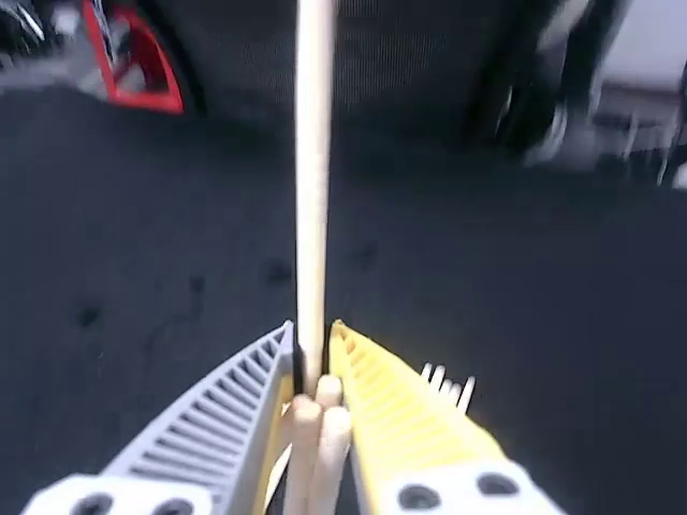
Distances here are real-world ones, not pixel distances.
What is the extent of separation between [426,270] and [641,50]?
169.8cm

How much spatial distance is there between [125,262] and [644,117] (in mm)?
1730

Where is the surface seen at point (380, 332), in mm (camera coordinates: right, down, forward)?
(32, 51, 307)

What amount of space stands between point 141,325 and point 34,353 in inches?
2.48

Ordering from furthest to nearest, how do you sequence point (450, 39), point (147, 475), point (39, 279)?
point (450, 39) → point (39, 279) → point (147, 475)

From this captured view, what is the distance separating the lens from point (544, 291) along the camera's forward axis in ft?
1.082

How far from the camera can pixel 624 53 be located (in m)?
1.611

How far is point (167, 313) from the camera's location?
0.313 metres

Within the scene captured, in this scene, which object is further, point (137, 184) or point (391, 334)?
point (137, 184)

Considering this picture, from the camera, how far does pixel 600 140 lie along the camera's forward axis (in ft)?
4.925

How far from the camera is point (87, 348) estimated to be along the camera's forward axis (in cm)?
29.8

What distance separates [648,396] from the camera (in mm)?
290

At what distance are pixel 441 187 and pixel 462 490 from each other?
0.329m

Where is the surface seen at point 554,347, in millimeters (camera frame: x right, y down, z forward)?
(140, 60, 306)

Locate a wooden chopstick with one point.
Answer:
[313,161]

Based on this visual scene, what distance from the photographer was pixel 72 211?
365mm

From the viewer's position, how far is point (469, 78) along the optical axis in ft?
1.719

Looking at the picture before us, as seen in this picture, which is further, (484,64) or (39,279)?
(484,64)
